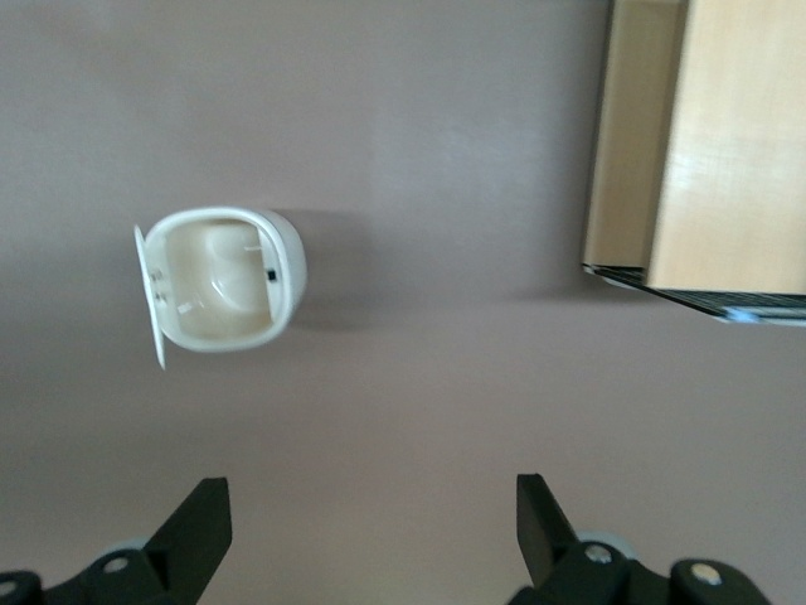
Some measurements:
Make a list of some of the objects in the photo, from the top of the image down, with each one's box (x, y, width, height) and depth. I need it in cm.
1. light wooden drawer box: [583, 0, 223, 295], 41.6 cm
2. white plastic container: [135, 207, 172, 161], 50.0 cm

